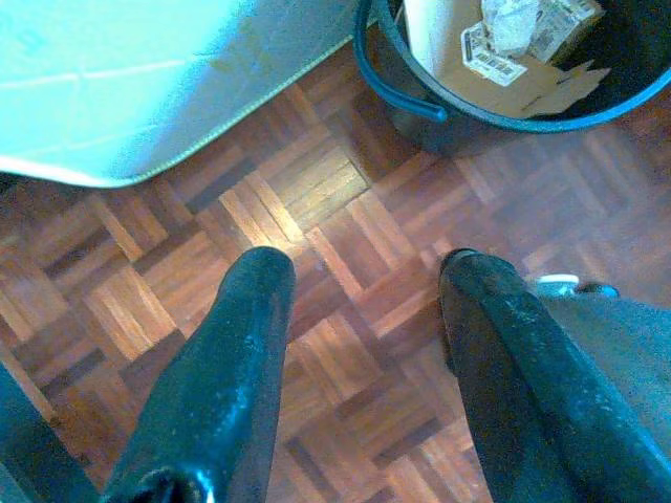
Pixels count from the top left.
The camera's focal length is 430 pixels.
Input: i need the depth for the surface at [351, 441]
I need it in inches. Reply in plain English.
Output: The surface at [351, 441] appears at a camera distance of 25 in.
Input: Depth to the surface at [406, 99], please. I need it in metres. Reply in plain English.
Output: From where the picture was taken, the surface at [406, 99] is about 0.41 m away.
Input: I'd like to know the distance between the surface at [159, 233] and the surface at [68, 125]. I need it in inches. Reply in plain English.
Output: The estimated distance from the surface at [68, 125] to the surface at [159, 233] is 11 in.
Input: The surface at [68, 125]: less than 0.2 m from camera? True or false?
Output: false
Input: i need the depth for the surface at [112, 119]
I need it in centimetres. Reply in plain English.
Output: The z-distance from the camera to the surface at [112, 119] is 40 cm.
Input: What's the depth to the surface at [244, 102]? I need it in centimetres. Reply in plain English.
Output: From where the picture was taken, the surface at [244, 102] is about 56 cm away.
